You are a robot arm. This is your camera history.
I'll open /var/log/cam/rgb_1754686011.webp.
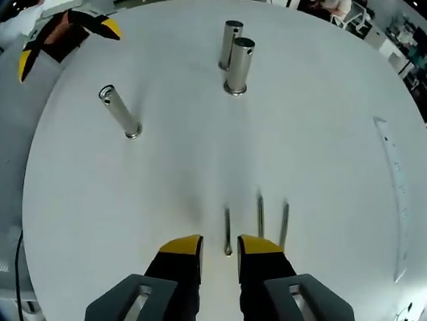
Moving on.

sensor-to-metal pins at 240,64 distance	139 mm
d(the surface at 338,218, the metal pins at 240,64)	181 mm
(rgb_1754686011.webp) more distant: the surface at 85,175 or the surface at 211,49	The surface at 211,49
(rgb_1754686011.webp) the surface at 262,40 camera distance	227 mm
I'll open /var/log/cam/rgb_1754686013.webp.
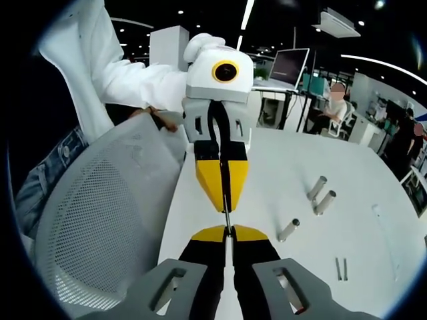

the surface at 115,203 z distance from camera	169 mm
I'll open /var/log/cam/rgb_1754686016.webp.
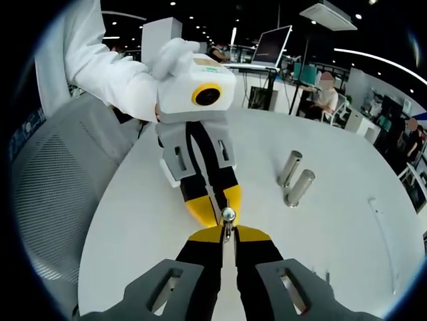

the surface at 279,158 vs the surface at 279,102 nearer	The surface at 279,158
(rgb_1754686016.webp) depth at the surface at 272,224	173 mm
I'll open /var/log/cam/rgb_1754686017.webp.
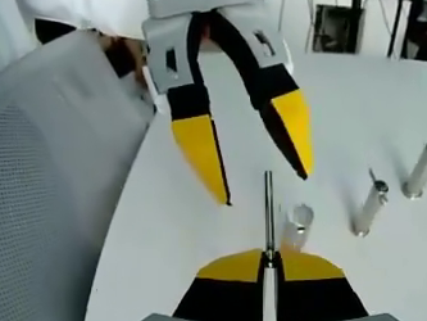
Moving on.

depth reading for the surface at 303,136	139 mm
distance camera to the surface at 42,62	242 mm
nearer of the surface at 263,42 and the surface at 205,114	The surface at 205,114
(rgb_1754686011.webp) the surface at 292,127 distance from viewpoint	167 mm
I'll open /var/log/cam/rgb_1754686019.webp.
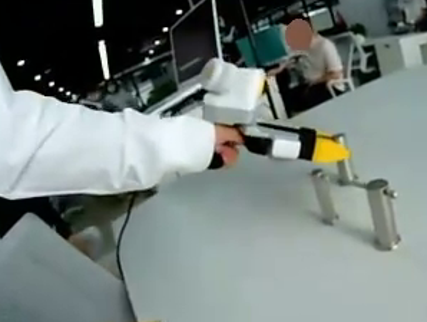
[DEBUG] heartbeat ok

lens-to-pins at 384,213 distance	219 mm
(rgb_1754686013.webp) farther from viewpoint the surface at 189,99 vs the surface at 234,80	The surface at 189,99
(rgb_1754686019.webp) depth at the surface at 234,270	308 mm
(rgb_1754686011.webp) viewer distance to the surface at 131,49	210 mm
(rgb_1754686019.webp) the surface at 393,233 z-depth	225 mm
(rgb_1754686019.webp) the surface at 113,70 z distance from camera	5053 mm
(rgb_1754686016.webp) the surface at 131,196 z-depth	184 mm
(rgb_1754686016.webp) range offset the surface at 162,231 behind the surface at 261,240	73 mm
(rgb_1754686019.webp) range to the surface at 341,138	348 mm
